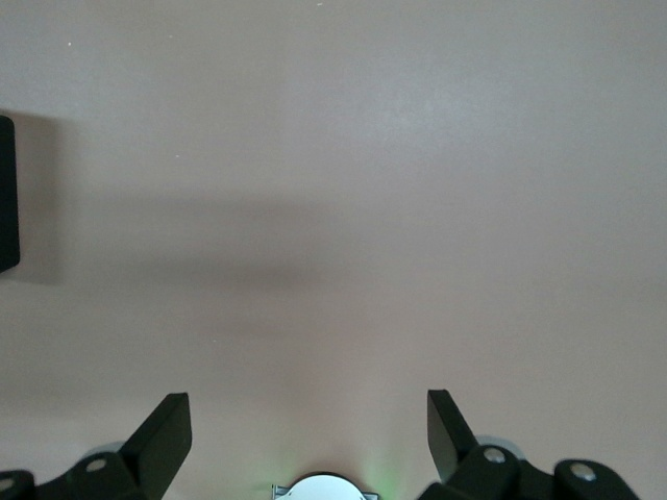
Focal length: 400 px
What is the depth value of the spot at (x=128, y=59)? 54.4cm
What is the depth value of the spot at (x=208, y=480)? 72.7cm
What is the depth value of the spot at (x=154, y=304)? 63.8cm
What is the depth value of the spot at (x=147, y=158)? 57.9cm
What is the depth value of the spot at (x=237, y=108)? 55.7cm
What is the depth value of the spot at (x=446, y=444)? 12.3cm
